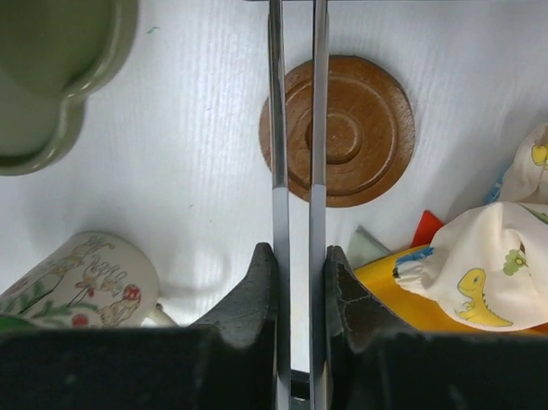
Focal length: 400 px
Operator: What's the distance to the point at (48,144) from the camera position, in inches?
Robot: about 13.1 in
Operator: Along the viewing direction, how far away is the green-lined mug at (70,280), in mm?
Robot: about 323 mm
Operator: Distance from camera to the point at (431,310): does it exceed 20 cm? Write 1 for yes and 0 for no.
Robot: 1
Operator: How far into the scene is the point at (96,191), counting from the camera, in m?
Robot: about 0.360 m
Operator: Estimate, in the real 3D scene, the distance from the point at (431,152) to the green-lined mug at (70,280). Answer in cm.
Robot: about 28.9 cm
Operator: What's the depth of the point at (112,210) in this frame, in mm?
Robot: about 366 mm
